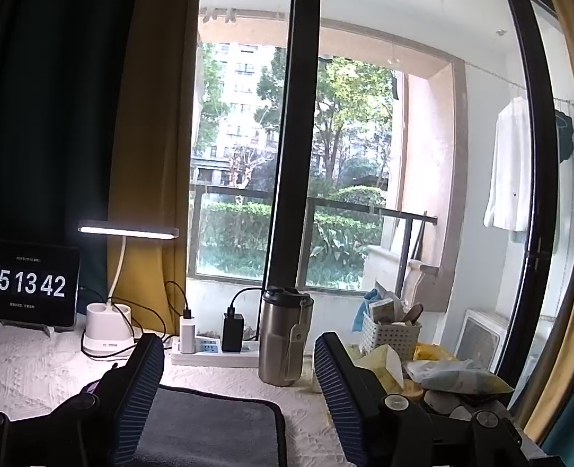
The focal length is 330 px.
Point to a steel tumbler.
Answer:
(286, 335)

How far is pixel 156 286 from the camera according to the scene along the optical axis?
23.55 inches

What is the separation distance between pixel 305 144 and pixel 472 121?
2.06 meters

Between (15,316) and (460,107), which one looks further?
(460,107)

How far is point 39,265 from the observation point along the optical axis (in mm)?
553

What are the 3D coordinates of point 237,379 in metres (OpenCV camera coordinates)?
(-0.083, 0.258, 0.534)

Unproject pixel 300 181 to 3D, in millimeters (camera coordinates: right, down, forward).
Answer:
(31, -119, 740)

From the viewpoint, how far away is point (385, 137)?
2.38m

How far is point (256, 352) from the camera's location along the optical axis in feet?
1.98

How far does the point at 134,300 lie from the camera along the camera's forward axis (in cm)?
60.2

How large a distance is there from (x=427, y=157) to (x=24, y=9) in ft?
8.89

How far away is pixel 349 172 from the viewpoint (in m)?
2.39

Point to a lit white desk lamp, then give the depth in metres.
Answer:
(108, 330), 0.550 metres

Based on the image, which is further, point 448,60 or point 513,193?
point 448,60

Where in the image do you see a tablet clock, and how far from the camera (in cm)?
(27, 285), 52.4 cm

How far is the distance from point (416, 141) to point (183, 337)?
251.8cm

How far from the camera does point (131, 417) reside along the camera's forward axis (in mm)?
77

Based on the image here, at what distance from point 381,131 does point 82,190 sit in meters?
2.23

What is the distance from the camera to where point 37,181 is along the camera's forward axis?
566 millimetres

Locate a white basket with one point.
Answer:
(389, 338)

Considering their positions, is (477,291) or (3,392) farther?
(477,291)
